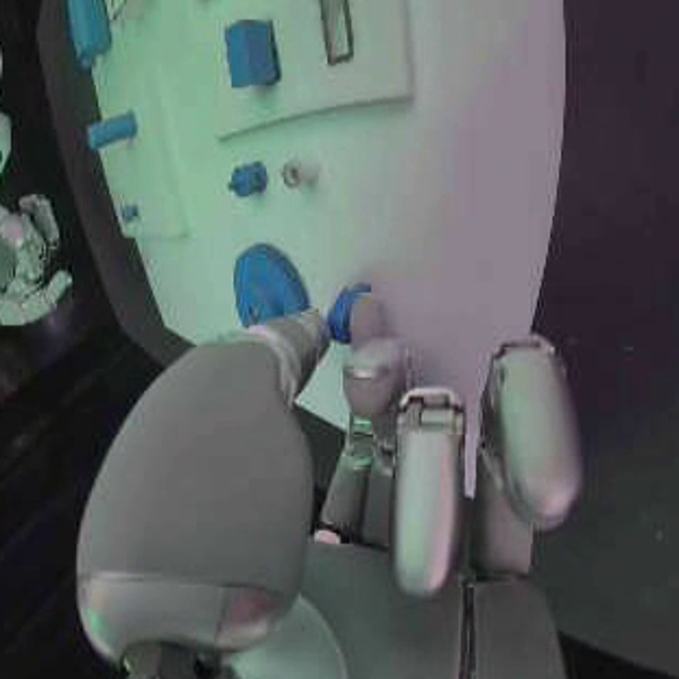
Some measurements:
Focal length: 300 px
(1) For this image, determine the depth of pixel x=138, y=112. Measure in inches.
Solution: 7.1in
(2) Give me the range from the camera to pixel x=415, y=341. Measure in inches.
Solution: 5.8in
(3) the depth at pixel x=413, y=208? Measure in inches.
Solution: 4.6in
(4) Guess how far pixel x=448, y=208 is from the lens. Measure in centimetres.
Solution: 10.9cm
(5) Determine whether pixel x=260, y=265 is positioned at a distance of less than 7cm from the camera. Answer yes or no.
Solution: No
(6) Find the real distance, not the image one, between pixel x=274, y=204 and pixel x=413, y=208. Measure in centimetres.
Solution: 8.1cm
